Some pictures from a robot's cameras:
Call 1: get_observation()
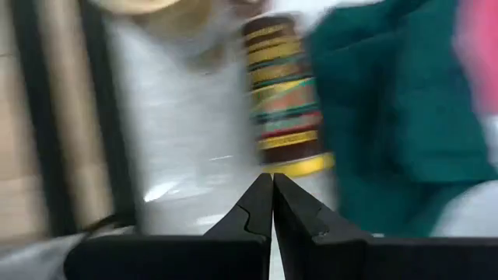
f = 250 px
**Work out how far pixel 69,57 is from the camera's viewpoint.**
Around 21.4 cm.

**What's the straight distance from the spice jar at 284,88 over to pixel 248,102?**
About 5.4 cm apart.

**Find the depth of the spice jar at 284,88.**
Depth: 16.9 cm.

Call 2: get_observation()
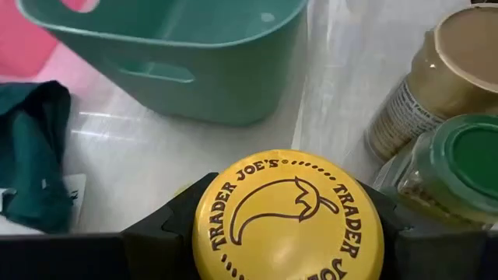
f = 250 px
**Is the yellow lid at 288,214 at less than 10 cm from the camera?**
yes

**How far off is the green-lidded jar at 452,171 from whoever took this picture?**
Roughly 10.5 cm.

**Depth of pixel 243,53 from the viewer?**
13.3 cm, roughly.

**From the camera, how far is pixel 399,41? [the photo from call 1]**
Estimated at 16.7 cm.

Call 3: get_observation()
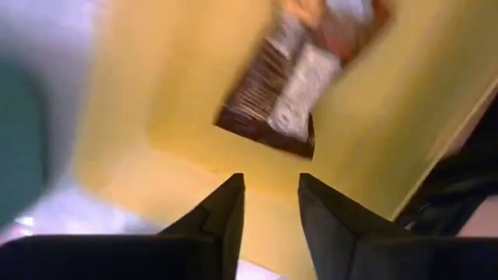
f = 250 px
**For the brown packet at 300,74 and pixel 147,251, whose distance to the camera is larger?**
The brown packet at 300,74, it's more distant.

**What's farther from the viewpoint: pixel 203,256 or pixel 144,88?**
Pixel 144,88, it's more distant.

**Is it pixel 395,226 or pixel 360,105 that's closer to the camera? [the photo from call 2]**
Pixel 395,226 is the nearer one.

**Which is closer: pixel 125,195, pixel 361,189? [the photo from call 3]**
I'd say pixel 361,189.

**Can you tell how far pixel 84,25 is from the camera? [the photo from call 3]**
18.7 cm from the camera.

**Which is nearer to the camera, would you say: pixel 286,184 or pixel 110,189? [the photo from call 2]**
Going with pixel 286,184.

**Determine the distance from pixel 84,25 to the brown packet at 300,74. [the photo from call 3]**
Roughly 16.5 cm in a straight line.

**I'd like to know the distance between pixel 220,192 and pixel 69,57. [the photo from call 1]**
17.4 cm

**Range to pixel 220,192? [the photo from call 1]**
About 21.9 cm.

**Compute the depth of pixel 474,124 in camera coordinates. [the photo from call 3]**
Looks like 18.1 cm.

